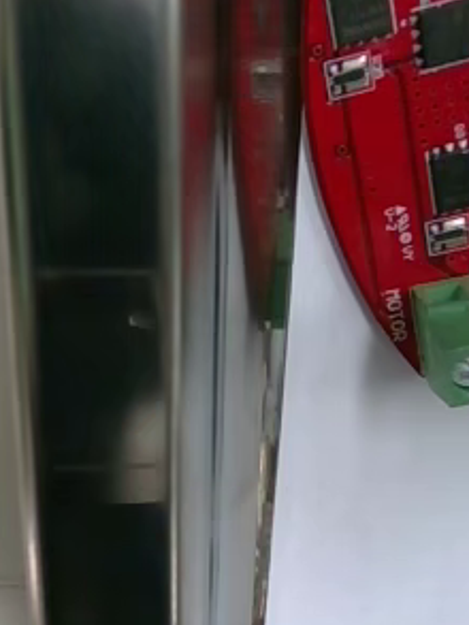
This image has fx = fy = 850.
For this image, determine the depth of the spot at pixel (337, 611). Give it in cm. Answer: Around 14.6 cm.
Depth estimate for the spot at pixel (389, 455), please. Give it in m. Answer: It's about 0.141 m away.
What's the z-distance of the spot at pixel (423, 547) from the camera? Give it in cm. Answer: 14.4 cm, roughly.
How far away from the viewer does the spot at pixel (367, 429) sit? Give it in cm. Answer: 14.0 cm or so.
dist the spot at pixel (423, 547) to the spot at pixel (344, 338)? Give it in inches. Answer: It comes to 1.5 in.
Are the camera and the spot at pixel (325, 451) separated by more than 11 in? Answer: No.
